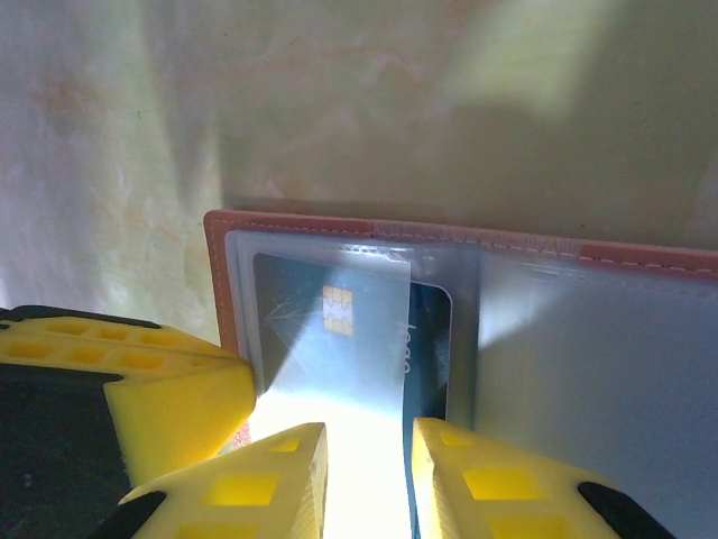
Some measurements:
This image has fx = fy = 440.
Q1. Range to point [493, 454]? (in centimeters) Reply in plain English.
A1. Along the camera's viewing axis, point [493, 454] is 7.3 cm out.

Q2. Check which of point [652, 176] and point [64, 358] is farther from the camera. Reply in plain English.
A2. Between point [652, 176] and point [64, 358], the greater distance from the camera belongs to point [64, 358].

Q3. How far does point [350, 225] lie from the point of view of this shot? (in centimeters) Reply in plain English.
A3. From the lens, point [350, 225] is about 10.3 cm away.

